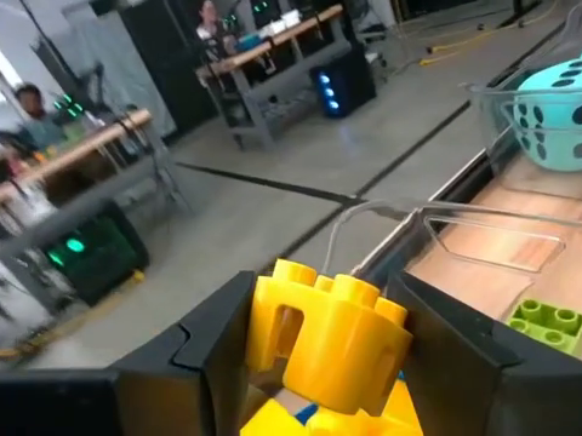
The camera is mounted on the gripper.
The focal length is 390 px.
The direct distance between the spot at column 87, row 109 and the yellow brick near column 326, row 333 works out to 3.4 meters.
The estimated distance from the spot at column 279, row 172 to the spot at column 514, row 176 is 2.8 meters.
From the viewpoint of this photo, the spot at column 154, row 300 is 2.3 meters away.
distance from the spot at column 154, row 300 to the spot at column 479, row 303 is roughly 2.2 meters
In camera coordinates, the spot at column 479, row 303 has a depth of 0.3 meters.
